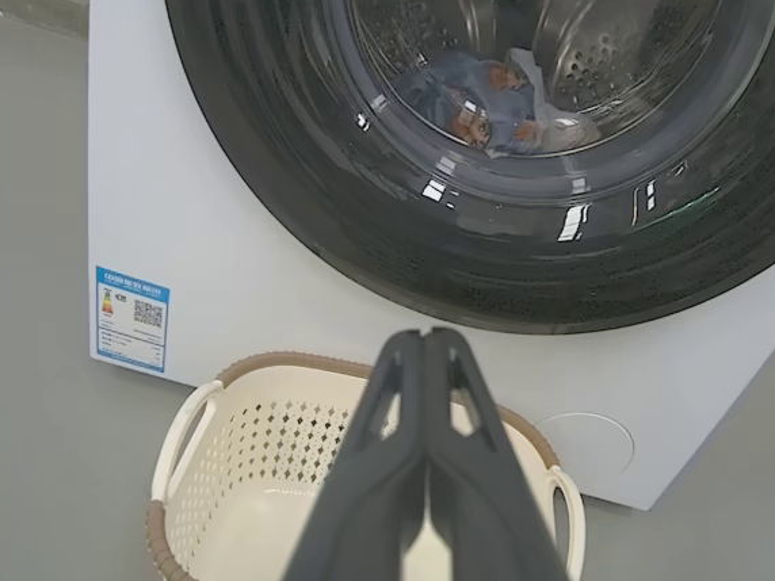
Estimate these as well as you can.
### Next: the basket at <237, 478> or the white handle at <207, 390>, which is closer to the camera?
The white handle.

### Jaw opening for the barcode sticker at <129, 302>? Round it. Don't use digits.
Six centimetres.

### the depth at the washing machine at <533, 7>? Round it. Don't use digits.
Forty-nine centimetres.

